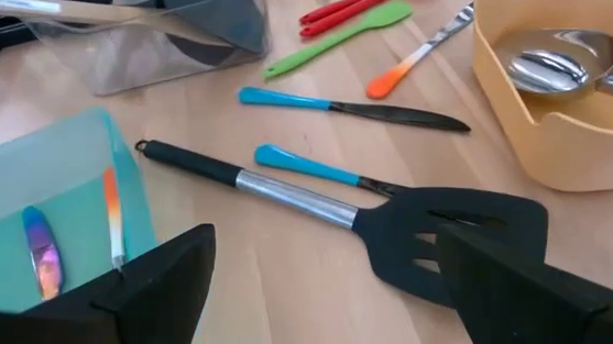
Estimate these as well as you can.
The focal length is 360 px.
Q: Report the depth value at the surface at (295, 44). Give it in cm. Leave out the unit.
A: 43.8
Q: Which of the two, the surface at (15, 289) or the surface at (480, 320), is further from the camera?
A: surface at (15, 289)
Q: Let me check the distance from the surface at (129, 158) to the surface at (295, 44). Give it in cm. Leave out the unit.
A: 23.9
Q: Between the surface at (317, 245) and the surface at (604, 107), what's the distance? Give it in cm. Leave out the unit.
A: 27.1
